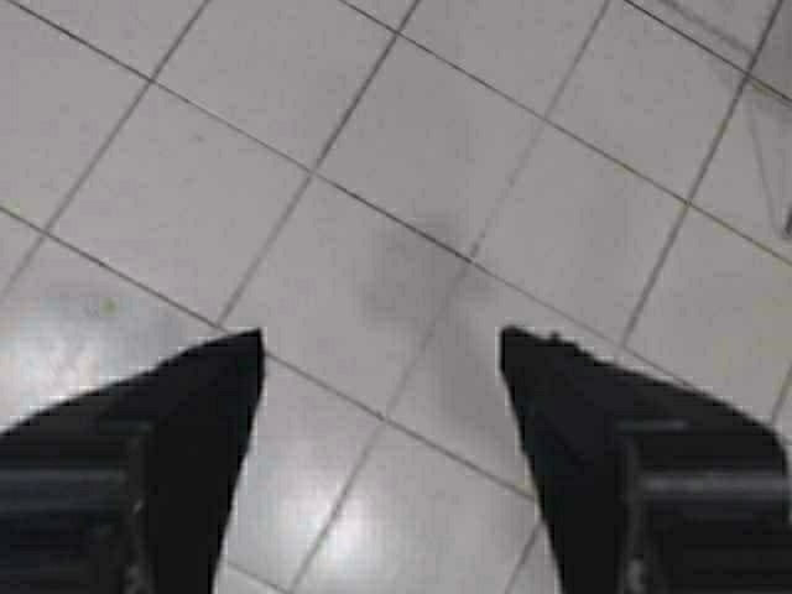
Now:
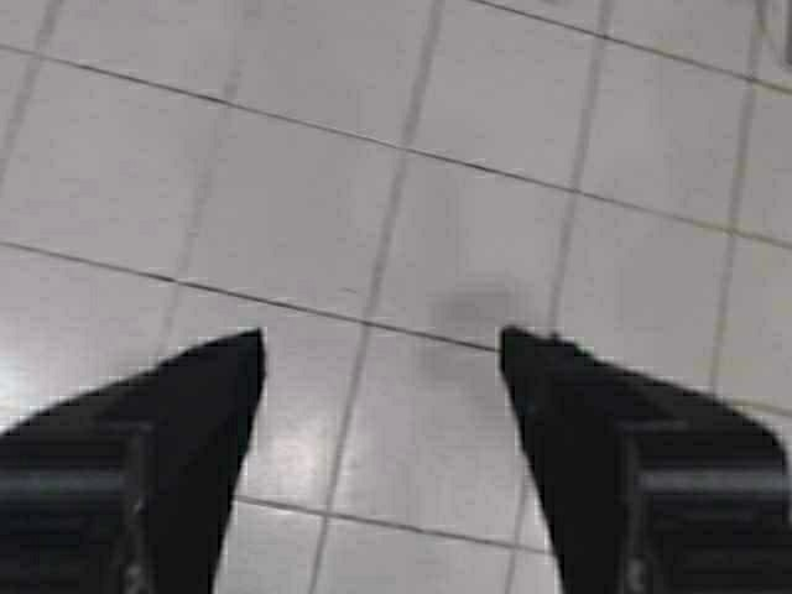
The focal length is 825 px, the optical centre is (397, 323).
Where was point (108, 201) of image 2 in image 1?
[345, 327]
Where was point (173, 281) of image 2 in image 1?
[385, 420]
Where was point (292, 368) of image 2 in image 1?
[473, 534]
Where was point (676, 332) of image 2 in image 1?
out of view
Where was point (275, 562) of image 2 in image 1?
out of view
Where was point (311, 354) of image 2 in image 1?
[494, 525]
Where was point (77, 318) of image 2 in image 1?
[288, 432]
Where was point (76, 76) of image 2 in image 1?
[347, 202]
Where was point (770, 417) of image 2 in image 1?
out of view
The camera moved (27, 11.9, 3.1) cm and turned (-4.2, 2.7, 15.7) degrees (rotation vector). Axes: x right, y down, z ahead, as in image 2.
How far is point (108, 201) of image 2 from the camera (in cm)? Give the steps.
In image 1: (345, 327)
Lens distortion: small
With the camera's turn undone = (345, 327) rotated by (4.2, -2.7, -15.7) degrees = (301, 286)
Shift in x = 301 - 108 = 193 px
Pixels from centre = 301 - 397 = -96 px
Depth = (focal length × move right - pixels from centre × move ahead) / shift = (825 × 27 - (-96) × 3.1) / 193 = (22275 - (-297.6)) / 193 = 22572.6 / 193 = 117.0 cm
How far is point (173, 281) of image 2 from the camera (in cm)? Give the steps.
In image 1: (385, 420)
Lens distortion: small
With the camera's turn undone = (385, 420) rotated by (4.2, -2.7, -15.7) degrees = (365, 365)
Shift in x = 365 - 173 = 192 px
Pixels from centre = 365 - 397 = -32 px
Depth = (focal length × move right - pixels from centre × move ahead) / shift = (825 × 27 - (-32) × 3.1) / 192 = (22275 - (-99.2)) / 192 = 22374.2 / 192 = 116.5 cm
